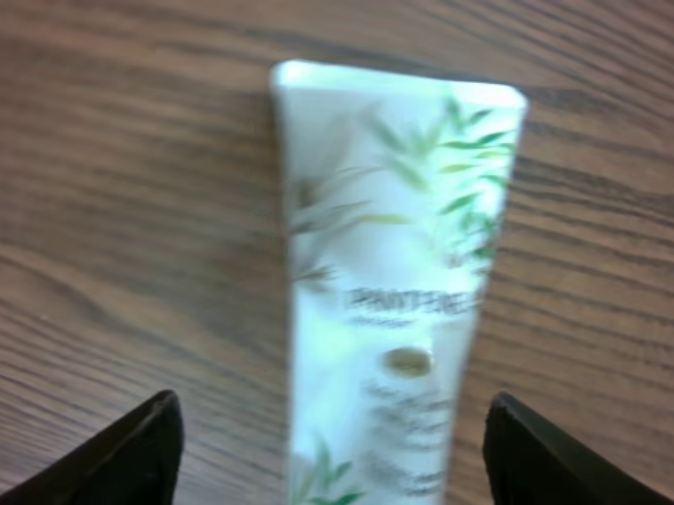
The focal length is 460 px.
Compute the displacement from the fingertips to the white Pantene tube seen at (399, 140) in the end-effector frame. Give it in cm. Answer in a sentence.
Shift 2.1 cm to the right, 4.3 cm up and 7.0 cm forward.
